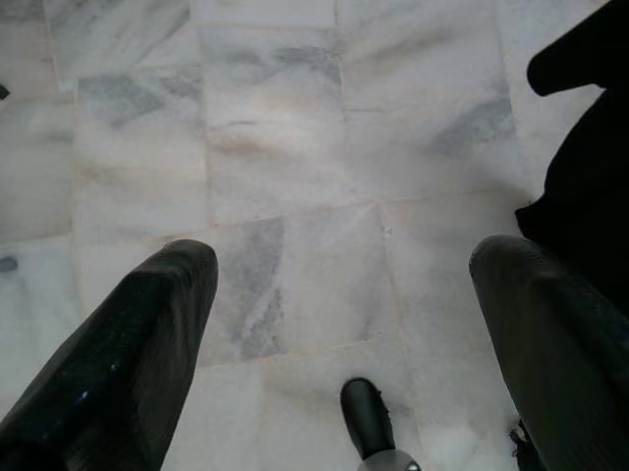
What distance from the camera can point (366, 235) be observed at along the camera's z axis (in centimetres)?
71.9

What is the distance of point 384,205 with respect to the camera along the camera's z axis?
2.395 feet

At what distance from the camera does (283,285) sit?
0.71 metres

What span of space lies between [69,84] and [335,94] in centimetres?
56.1

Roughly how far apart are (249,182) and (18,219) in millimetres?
459

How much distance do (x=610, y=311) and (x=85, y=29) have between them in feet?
3.51

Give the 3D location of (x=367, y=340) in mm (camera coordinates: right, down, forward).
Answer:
(83, 178, 680)

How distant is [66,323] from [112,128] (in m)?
0.39

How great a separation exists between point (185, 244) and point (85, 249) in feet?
2.52

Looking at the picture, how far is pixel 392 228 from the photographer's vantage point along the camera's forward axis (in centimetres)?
72.0

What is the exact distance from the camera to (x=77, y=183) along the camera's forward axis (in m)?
0.78

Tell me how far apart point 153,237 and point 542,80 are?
660 mm

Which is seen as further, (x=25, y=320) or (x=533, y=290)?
(x=25, y=320)

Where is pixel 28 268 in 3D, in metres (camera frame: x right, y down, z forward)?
(-0.547, 0.061, 0.745)

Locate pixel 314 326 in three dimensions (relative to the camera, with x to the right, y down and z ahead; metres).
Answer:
(-0.008, 0.157, 0.689)

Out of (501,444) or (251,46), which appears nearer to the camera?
(501,444)

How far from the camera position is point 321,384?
26.30 inches

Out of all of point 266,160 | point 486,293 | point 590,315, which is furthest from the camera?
point 266,160

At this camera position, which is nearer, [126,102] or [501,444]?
[501,444]

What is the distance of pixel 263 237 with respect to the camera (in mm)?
727

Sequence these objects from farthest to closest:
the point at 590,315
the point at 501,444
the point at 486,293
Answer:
the point at 501,444
the point at 486,293
the point at 590,315

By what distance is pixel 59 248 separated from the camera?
0.75 meters

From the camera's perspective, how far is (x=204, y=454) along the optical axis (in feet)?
2.15
